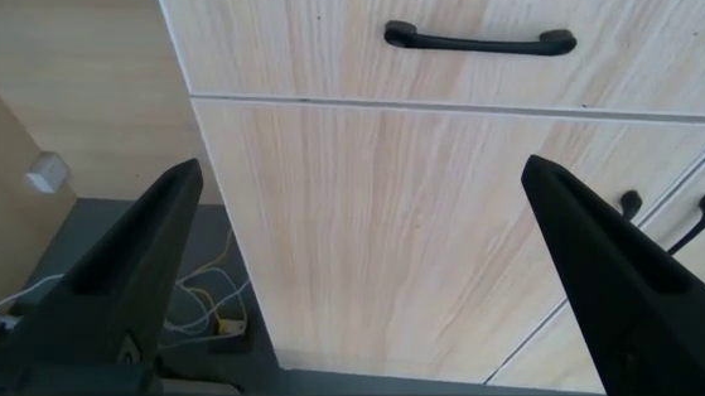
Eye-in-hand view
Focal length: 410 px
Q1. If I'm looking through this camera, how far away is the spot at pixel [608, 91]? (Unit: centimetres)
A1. about 32.6 cm

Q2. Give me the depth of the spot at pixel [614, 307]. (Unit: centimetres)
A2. about 8.6 cm

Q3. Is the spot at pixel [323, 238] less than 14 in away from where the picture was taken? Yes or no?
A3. no

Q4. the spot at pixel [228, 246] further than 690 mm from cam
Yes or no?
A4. yes

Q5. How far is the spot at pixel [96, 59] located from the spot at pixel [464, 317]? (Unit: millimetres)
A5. about 946 mm

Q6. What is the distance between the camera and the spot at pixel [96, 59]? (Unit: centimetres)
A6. about 90.4 cm

